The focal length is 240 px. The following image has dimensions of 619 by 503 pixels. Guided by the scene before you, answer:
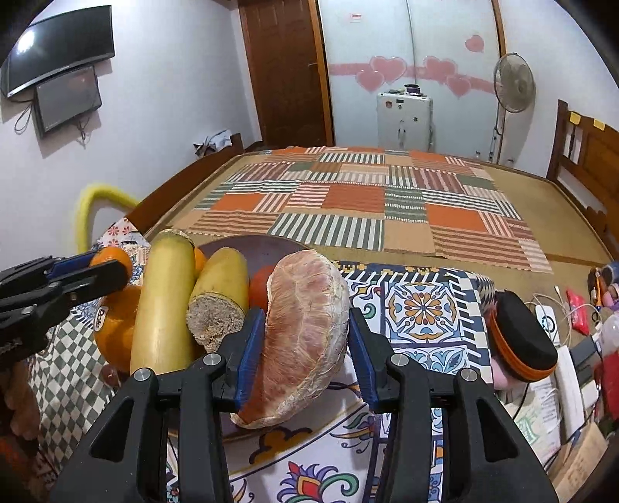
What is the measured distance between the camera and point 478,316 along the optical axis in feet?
0.501

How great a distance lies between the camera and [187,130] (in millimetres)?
1558

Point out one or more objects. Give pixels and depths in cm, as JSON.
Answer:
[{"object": "peeled pomelo wedge", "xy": [305, 329], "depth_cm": 10.6}]

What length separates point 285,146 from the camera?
2595 mm

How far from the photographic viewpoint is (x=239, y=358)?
78mm

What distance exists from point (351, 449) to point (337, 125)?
2.075 metres

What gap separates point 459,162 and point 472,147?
0.975 meters

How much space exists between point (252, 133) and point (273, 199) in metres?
2.263

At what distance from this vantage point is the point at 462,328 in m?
0.150

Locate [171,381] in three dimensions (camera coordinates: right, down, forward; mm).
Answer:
(-46, 43, 66)

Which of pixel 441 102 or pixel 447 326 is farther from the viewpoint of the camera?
pixel 441 102

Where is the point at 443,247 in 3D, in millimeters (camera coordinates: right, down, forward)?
(329, -22, 488)

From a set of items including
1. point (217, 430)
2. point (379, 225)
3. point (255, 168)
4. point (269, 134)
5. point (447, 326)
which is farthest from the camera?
point (269, 134)

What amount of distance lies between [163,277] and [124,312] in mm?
42

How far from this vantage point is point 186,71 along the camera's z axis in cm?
133.7

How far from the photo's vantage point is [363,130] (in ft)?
5.670

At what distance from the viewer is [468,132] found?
4.565 feet

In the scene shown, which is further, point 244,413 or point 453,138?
point 453,138
